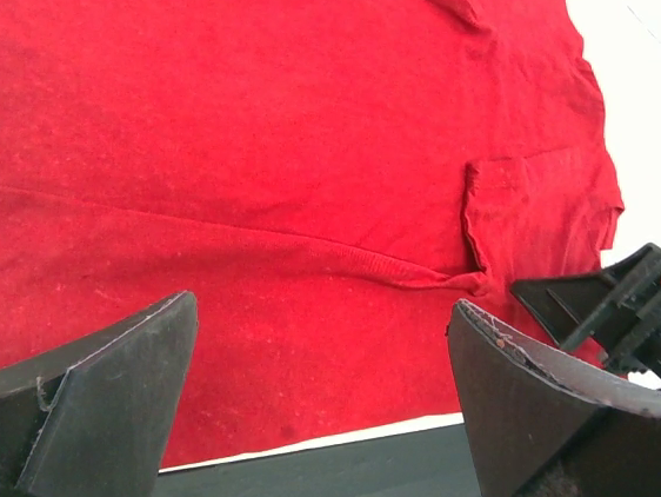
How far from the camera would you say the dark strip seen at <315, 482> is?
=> 12.0in
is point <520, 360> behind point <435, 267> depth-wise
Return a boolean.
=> false
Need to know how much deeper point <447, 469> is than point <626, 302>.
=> 2.0in
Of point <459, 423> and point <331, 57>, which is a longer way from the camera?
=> point <459, 423>
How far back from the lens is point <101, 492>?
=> 3.6in
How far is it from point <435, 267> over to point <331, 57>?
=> 7.0in
